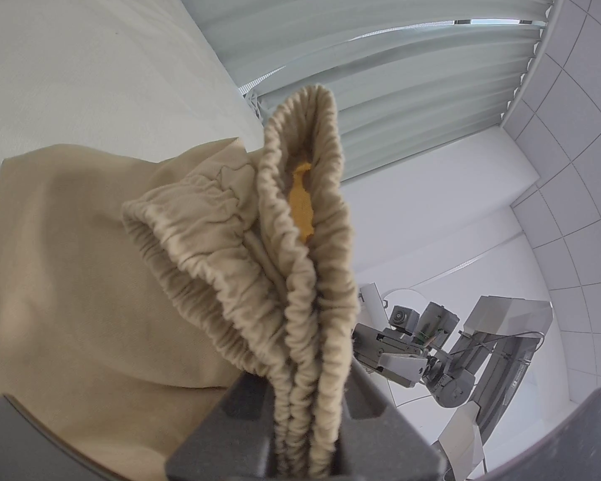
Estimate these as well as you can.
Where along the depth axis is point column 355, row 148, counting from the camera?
The camera is 173.2 centimetres from point column 355, row 148.

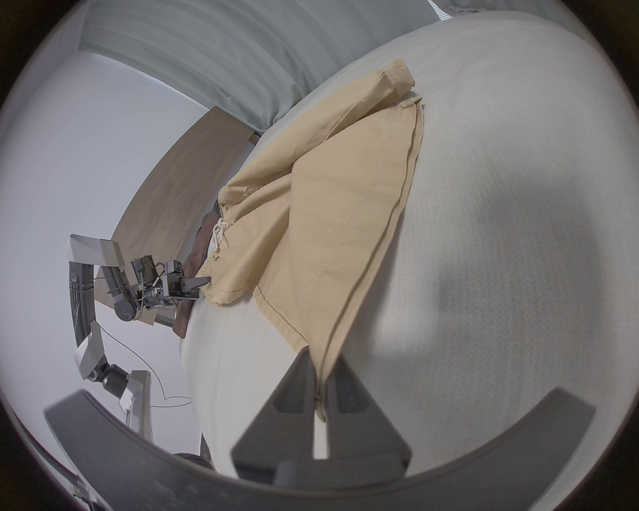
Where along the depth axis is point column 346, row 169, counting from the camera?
The camera is 16.8 centimetres from point column 346, row 169.

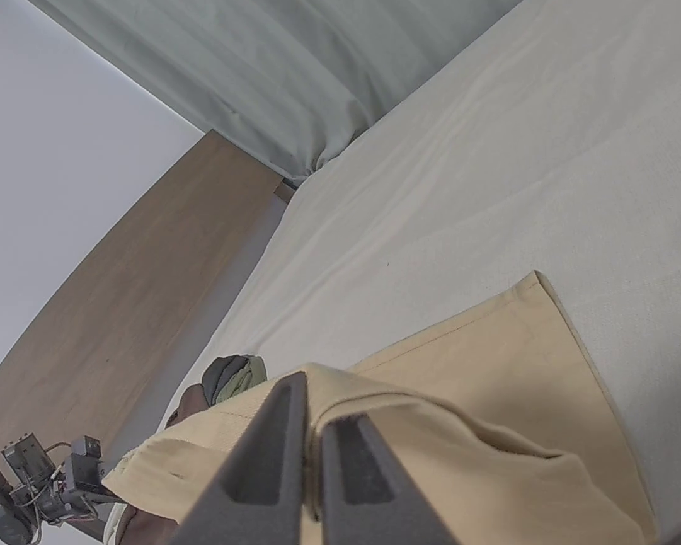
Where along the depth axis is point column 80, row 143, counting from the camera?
The camera is 95.2 centimetres from point column 80, row 143.

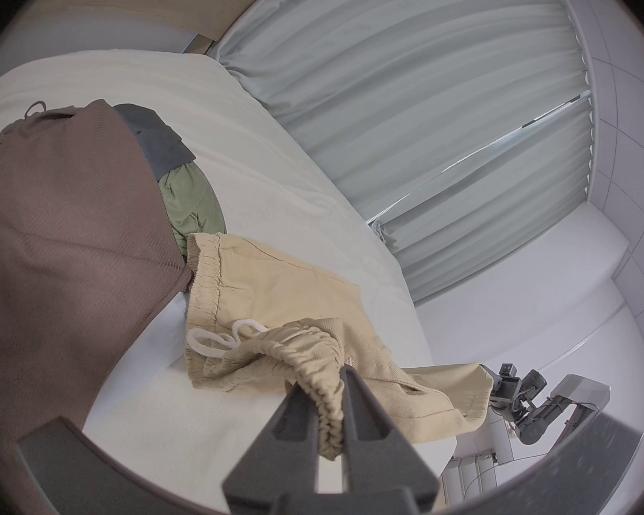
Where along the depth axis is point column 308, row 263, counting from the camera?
The camera is 41.7 centimetres from point column 308, row 263.

